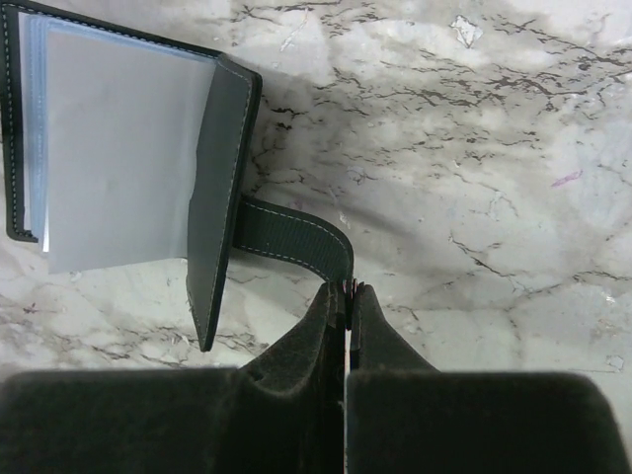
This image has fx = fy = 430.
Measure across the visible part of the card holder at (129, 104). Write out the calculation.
Actual size ≈ 10.3 cm
Opposite edges: (107, 265), (219, 53)
Size in the image = √((219 − 107)² + (265 − 53)²) = 240 px
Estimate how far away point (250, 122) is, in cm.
15.6
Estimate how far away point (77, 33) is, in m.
0.149
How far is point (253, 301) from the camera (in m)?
0.219
